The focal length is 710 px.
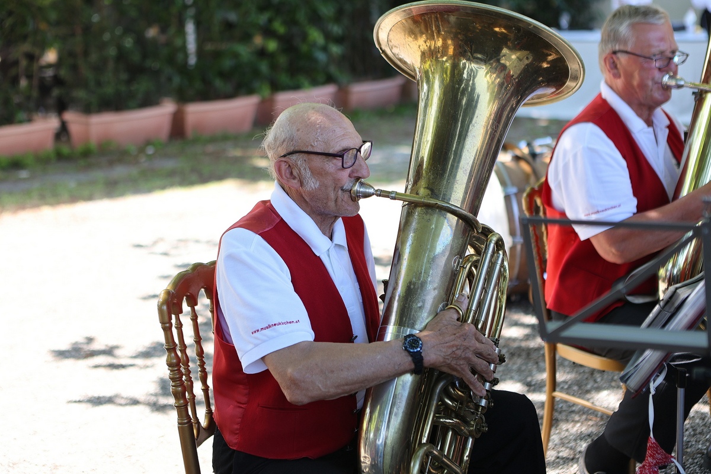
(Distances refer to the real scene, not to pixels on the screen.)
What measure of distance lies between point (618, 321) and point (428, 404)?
2.69 feet

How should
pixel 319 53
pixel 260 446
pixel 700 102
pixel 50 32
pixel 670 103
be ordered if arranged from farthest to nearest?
pixel 319 53 → pixel 50 32 → pixel 670 103 → pixel 700 102 → pixel 260 446

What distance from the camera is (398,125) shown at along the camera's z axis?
923cm

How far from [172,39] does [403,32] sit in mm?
7484

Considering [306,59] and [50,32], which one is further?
[306,59]

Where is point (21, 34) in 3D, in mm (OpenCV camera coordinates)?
(-3642, -2207, 7770)

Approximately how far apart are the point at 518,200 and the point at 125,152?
17.9 feet

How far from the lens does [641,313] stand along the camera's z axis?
219cm

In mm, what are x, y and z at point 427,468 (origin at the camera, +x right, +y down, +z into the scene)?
(166, 534, 1643)

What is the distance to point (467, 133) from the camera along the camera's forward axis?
1.85 m

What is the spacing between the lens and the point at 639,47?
2270 mm

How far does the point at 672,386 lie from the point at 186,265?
126 inches

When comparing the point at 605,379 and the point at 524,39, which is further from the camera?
the point at 605,379

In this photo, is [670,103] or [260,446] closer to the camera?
[260,446]

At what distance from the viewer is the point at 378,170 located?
270 inches

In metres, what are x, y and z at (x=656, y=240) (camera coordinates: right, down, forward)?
(0.88, 0.01, 2.08)

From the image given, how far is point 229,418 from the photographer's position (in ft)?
5.62

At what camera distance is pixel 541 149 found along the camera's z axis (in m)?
3.82

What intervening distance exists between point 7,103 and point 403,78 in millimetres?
5828

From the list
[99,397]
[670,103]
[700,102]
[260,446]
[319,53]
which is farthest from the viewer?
[319,53]

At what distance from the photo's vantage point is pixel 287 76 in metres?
9.73

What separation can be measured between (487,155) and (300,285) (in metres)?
0.62

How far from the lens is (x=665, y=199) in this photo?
2.28 m
